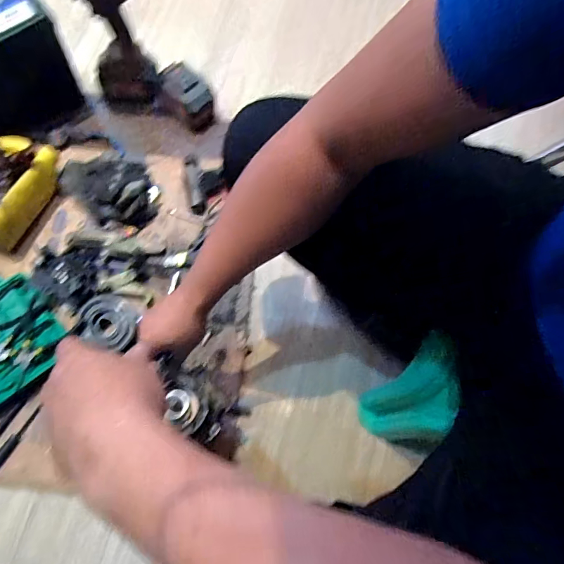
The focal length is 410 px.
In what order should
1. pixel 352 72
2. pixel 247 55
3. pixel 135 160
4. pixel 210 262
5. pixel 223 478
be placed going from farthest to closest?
pixel 247 55
pixel 135 160
pixel 210 262
pixel 352 72
pixel 223 478

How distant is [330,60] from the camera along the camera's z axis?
1.21 m

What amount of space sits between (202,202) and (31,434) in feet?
1.75

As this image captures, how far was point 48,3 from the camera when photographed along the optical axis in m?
0.75

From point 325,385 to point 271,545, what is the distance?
59.3cm

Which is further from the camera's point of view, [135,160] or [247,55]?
[247,55]

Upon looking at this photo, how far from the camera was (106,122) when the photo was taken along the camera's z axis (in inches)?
35.28

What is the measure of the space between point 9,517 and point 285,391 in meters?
0.53

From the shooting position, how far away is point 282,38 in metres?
1.15

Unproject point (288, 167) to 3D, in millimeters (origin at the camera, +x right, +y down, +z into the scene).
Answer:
(2, -102, 398)

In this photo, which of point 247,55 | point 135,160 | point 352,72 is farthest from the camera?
point 247,55

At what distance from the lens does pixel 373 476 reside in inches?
26.89

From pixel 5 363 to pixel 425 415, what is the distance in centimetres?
68.9

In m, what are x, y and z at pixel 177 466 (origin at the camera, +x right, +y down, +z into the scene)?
(-0.049, 0.087, 0.176)

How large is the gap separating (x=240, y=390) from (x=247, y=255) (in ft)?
1.13

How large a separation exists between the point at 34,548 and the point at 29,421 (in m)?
0.22

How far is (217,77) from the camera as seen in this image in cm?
104.4

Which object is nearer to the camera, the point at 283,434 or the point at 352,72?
the point at 352,72

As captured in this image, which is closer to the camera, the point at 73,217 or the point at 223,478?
the point at 223,478

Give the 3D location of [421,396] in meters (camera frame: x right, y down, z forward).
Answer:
(0.184, 0.160, 0.583)

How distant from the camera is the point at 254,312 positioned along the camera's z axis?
77.1 centimetres

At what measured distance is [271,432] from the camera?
2.293ft

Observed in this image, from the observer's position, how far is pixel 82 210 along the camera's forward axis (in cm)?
80.9
